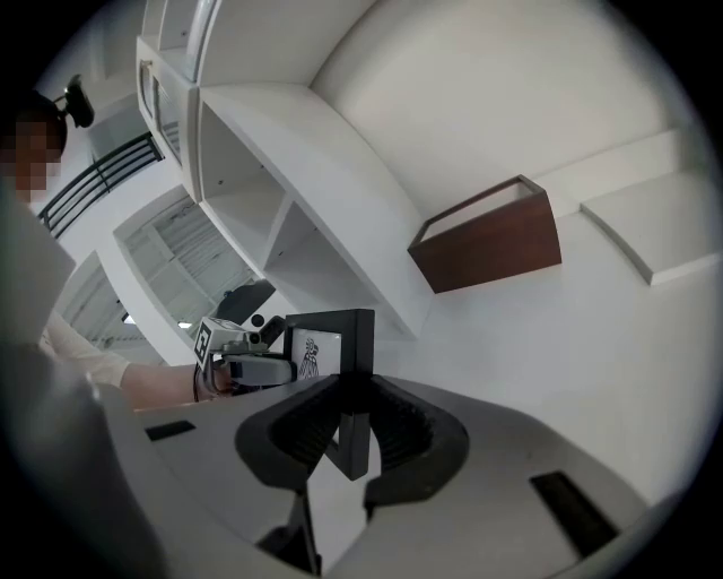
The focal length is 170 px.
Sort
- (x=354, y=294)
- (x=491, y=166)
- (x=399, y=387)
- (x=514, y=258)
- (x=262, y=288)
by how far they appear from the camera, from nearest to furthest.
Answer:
1. (x=399, y=387)
2. (x=514, y=258)
3. (x=491, y=166)
4. (x=354, y=294)
5. (x=262, y=288)

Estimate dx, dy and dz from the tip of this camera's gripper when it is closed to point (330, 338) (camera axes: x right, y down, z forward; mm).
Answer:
(-14, -17, 20)

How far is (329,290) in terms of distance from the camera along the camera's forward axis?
471 millimetres

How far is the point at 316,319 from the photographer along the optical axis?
0.458 feet

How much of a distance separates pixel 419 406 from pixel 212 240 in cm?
355.9

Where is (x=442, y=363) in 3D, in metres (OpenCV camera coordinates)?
(0.098, 0.084, 0.179)

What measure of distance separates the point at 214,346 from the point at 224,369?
1.35 inches

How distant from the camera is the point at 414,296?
0.808 ft

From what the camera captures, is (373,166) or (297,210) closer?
(297,210)

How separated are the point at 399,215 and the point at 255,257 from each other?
0.331 m

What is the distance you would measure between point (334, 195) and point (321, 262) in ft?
0.965

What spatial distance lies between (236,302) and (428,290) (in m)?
0.707

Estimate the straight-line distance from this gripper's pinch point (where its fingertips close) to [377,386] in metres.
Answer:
0.023

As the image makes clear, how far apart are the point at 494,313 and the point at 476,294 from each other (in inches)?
1.93

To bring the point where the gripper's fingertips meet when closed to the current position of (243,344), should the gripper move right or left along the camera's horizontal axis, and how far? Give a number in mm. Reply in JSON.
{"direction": "left", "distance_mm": 163}

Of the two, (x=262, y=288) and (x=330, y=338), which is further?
(x=262, y=288)

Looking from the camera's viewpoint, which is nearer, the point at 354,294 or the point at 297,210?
the point at 297,210

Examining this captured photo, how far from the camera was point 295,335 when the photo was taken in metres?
0.171

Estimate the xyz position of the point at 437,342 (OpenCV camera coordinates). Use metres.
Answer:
(0.104, 0.066, 0.208)

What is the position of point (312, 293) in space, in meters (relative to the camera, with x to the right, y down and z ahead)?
(-0.120, 0.004, 0.438)

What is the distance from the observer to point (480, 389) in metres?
0.127

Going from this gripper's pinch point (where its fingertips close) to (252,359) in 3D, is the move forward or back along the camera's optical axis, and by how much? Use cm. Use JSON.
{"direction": "forward", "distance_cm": 5.9}

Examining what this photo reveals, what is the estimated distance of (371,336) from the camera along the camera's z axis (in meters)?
0.108

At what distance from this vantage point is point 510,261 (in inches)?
7.02

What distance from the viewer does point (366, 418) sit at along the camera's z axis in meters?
0.099

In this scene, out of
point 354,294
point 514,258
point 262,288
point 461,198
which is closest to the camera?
point 514,258

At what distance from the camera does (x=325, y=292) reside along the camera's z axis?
46.3 centimetres
